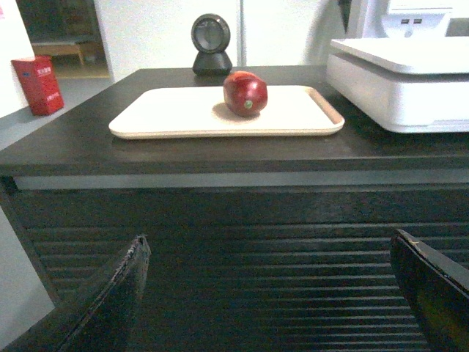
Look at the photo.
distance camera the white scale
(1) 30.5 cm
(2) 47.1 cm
1
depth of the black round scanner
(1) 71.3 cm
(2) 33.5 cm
1
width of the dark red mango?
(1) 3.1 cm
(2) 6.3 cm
2
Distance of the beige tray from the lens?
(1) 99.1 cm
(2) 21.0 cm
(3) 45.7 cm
3
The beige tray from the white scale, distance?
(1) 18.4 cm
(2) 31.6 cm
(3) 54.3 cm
2
